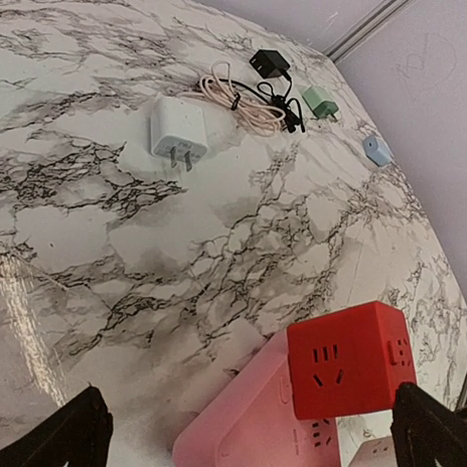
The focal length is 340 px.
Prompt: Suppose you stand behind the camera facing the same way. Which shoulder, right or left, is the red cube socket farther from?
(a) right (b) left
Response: (b)

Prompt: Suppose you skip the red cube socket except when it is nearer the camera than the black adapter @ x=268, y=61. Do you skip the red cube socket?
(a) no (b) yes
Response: (a)

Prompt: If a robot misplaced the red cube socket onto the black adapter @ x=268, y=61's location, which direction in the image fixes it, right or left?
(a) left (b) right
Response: (b)

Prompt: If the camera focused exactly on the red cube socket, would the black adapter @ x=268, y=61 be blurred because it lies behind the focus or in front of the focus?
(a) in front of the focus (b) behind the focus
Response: (b)

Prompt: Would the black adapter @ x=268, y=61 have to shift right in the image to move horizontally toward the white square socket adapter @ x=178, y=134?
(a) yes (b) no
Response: (b)

